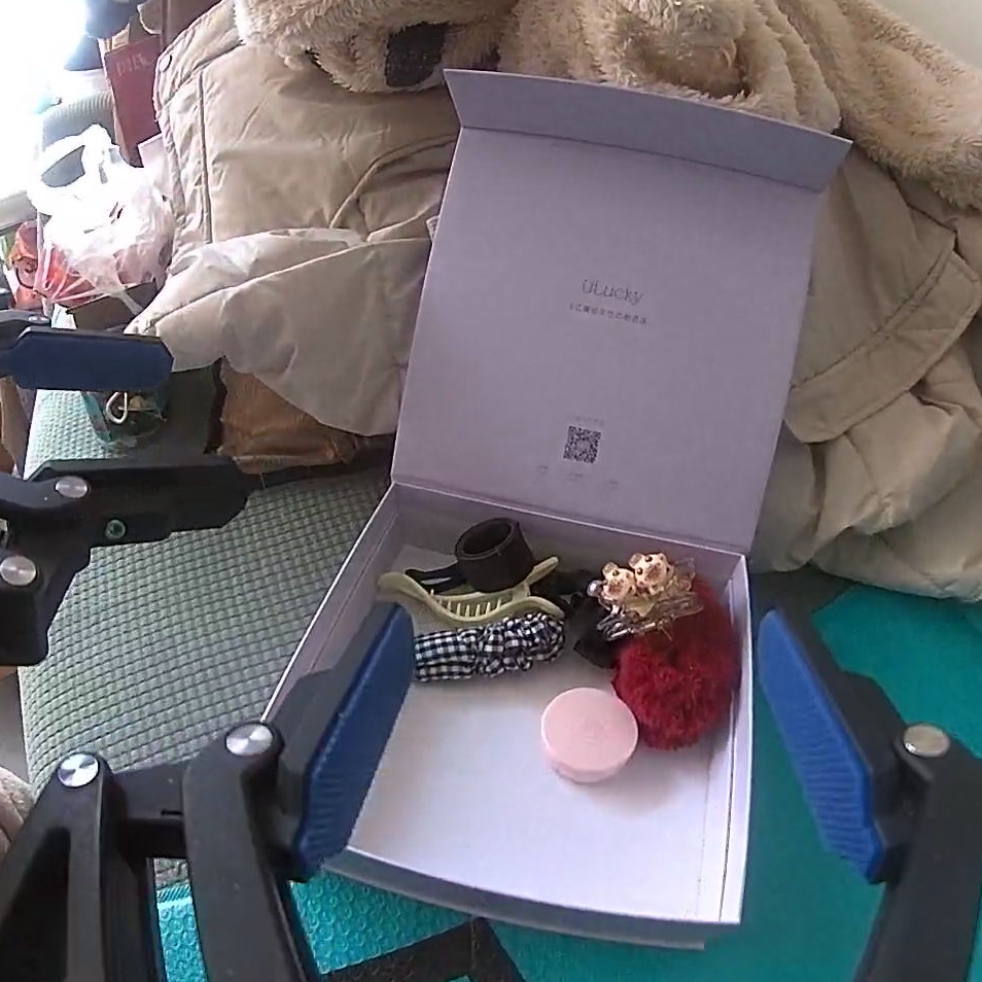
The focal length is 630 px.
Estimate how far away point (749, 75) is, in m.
0.311
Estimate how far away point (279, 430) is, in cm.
43.1
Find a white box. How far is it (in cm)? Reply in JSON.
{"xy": [548, 843], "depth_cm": 26.9}
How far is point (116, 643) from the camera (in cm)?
30.3
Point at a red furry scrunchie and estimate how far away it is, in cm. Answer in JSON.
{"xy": [681, 673], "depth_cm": 30.4}
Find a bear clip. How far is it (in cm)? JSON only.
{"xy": [640, 581], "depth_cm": 32.1}
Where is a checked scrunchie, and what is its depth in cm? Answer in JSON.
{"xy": [486, 647], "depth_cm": 32.8}
